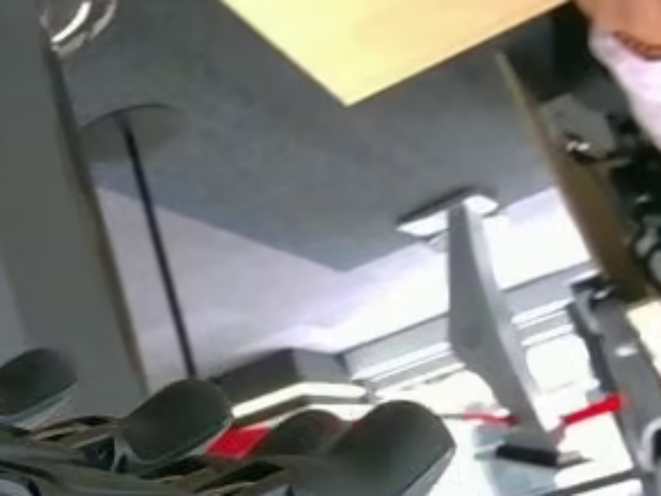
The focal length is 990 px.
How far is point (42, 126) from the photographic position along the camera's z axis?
1.323 metres

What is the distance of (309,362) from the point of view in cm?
562.7

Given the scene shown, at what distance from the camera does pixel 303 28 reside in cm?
63.4

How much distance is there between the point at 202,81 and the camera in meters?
2.289

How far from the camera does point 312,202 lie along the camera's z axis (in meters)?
3.341

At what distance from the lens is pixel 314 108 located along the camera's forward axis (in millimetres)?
2628

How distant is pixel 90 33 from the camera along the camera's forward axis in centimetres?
189.6

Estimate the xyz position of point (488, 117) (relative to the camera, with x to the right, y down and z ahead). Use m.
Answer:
(0.461, -0.400, 3.112)

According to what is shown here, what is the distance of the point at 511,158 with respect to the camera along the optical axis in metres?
3.565

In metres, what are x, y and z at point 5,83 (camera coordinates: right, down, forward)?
(-0.443, -0.225, 1.286)

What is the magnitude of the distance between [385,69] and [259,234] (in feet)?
9.104

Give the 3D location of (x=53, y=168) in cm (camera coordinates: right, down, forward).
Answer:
(-38.1, -11.0, 131.3)

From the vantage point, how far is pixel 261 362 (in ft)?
18.204

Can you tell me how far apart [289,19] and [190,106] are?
1816mm

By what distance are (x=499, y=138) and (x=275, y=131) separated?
92.6cm

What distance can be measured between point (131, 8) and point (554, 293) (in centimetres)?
387.4
